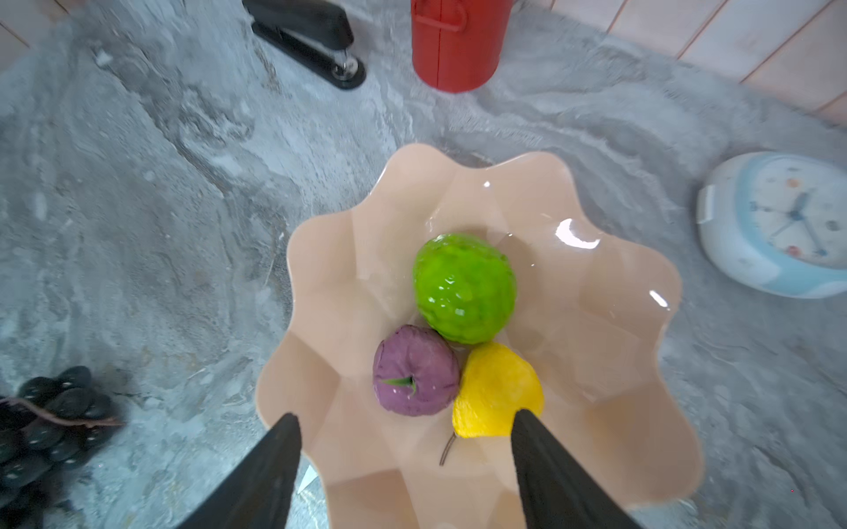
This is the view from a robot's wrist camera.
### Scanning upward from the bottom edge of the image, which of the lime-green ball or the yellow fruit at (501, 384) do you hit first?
the yellow fruit

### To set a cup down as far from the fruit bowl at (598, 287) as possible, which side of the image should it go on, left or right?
left

